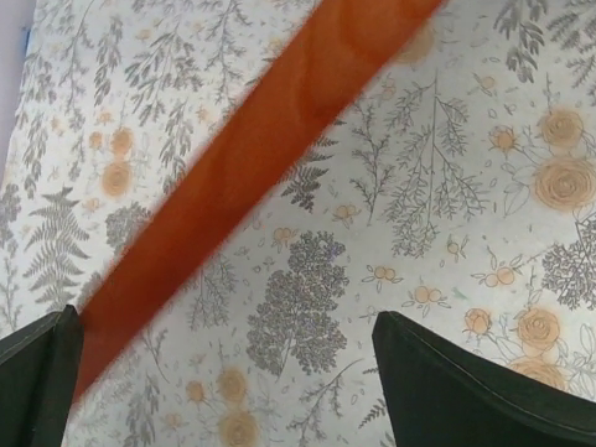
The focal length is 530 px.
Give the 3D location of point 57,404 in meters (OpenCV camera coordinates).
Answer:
(-0.058, 0.044, 0.120)

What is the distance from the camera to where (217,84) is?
529mm

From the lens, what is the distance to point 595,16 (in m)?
0.42

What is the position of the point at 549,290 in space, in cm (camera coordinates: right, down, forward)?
(17.7, 4.8, 39.8)

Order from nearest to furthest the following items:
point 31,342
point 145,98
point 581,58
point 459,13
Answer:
point 31,342 < point 581,58 < point 459,13 < point 145,98

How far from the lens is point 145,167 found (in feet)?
1.78

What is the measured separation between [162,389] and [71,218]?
21.9 centimetres

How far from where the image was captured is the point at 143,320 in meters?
0.14

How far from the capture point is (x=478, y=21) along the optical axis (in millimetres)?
451

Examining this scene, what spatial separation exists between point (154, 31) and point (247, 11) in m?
0.11

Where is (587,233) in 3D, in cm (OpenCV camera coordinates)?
(20.1, 0.8, 39.7)

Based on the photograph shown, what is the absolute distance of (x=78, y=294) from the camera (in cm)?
54.5

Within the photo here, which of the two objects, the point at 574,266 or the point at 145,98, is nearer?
the point at 574,266

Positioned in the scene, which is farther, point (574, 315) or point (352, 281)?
point (352, 281)

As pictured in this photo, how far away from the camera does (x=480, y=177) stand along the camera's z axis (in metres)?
0.43

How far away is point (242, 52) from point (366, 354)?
30.8 centimetres

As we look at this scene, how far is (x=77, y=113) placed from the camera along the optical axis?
59.1cm

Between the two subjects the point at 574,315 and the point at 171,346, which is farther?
the point at 171,346

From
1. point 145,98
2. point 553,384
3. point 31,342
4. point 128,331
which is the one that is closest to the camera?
point 31,342

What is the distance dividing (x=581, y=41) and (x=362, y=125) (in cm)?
16.7

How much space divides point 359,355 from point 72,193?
0.36 metres

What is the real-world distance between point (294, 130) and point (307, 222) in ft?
1.16

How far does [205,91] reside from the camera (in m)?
0.53
